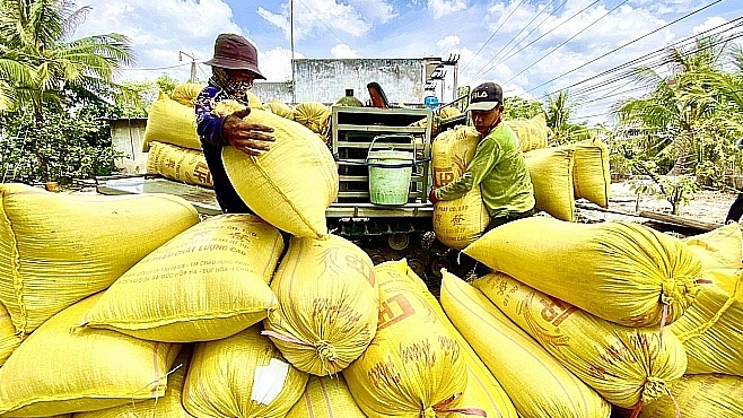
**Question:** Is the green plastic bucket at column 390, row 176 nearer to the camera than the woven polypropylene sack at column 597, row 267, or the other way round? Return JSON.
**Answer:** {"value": "woven polypropylene sack"}

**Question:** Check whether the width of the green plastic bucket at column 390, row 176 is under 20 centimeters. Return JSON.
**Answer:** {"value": false}

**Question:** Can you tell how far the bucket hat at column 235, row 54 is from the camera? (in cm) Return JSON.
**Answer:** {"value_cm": 265.3}

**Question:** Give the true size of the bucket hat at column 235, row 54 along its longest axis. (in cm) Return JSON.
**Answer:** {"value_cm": 29.0}

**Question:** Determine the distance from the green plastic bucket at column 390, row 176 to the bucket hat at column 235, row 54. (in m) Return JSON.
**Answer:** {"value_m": 1.464}

